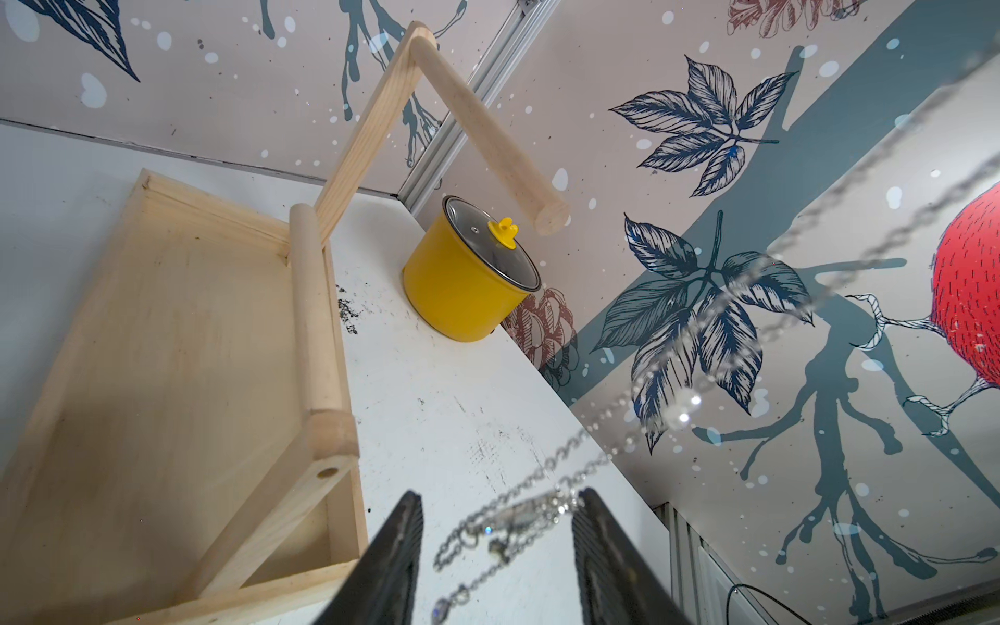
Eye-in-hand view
How wide should I open the fingers to get around the yellow pot? No need to be exact.
Around 15 centimeters
Estimate depth: the yellow pot. No need to be exact.
Around 42 centimeters
How far would I have to move to get from the jewelry display stand at (182, 509) to the yellow pot at (470, 274) in a straight line? No need to be exact.
Around 30 centimeters
